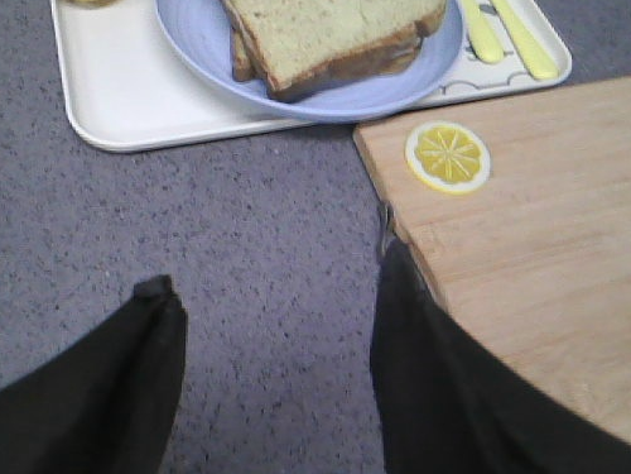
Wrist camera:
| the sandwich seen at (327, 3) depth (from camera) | 39 cm |
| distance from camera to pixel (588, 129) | 44 cm |
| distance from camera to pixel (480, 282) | 37 cm |
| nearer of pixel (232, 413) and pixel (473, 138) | Pixel (232, 413) |
